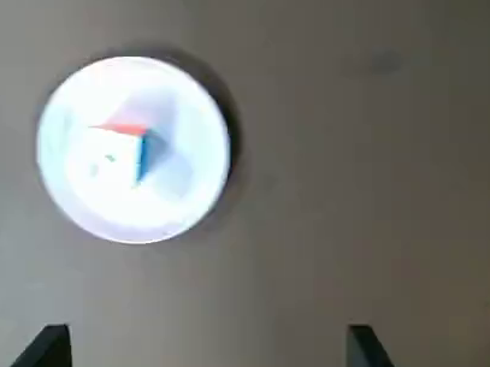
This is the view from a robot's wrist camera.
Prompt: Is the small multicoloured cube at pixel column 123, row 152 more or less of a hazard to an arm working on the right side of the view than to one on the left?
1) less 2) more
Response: 1

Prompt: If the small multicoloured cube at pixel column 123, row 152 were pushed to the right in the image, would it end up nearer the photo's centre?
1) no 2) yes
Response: 2

